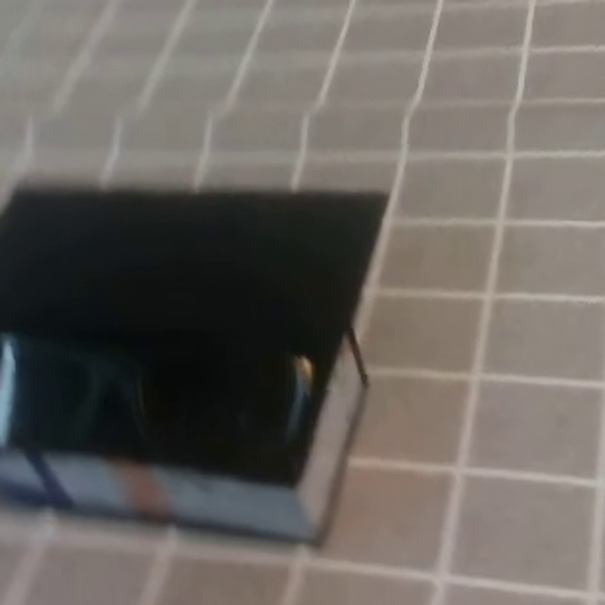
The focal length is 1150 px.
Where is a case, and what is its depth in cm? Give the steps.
Position in the image: (181, 260)
Edge pixels: (94, 514), (134, 190)
Size in the image = √((134 - 94)² + (514 - 190)²) = 326 px
Physical size ≈ 12.7 cm
Distance = focal length · physical size / size in the image = 1150 · 12.7 / 326 = 44.8 cm
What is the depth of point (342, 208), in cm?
44.7
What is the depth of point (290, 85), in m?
0.568
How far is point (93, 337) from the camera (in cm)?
42.6
